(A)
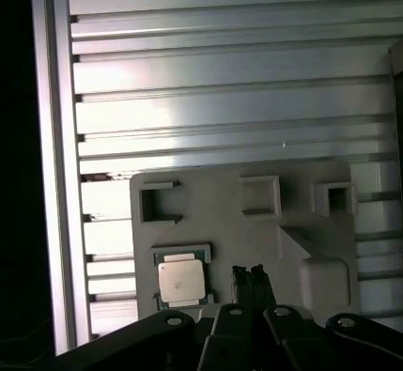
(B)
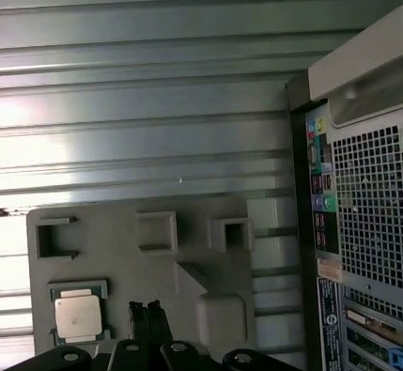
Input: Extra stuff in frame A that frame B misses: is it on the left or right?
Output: Left.
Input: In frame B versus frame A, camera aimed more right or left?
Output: Right.
